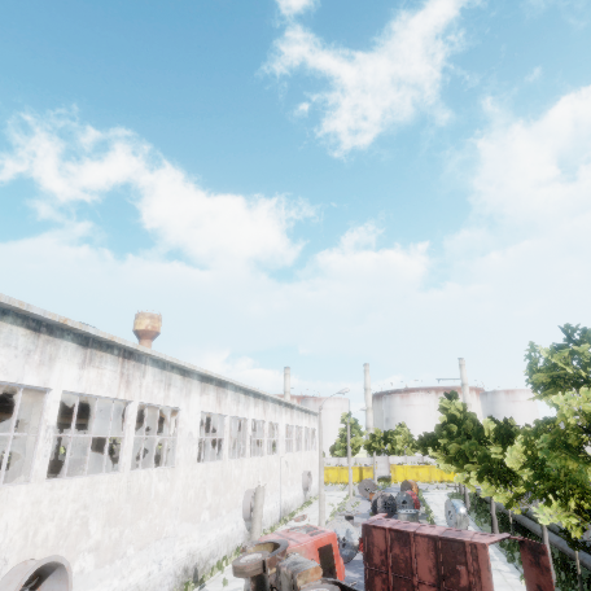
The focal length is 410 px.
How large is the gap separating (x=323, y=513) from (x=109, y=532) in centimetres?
1887

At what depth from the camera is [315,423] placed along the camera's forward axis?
53262mm

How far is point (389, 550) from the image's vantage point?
50.3ft

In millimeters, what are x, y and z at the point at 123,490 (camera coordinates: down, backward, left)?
(7332, -16038, 6290)

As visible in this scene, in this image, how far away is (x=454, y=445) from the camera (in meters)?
27.5

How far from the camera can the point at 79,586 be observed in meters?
13.6

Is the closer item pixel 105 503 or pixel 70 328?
pixel 70 328

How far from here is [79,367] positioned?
14398 mm

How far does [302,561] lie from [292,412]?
98.7 feet

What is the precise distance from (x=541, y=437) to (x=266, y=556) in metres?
9.99

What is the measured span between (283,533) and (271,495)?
62.2 ft

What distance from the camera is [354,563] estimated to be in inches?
886

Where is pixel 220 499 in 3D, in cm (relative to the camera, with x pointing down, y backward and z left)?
(1177, -2412, 411)

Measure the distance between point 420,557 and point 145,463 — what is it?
36.9 meters

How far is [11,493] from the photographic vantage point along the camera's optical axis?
11.7 meters

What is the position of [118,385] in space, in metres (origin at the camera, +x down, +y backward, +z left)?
(3.45, -16.23, 6.55)

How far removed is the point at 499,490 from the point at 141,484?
1617 centimetres

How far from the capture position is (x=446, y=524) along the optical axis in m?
31.5

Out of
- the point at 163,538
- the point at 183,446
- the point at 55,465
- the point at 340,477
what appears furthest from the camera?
the point at 340,477

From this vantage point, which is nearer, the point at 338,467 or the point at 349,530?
the point at 349,530

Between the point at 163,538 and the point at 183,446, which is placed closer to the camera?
the point at 163,538

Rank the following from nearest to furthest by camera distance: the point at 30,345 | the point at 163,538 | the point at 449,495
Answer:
the point at 30,345, the point at 163,538, the point at 449,495

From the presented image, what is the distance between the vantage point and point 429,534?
46.4 ft
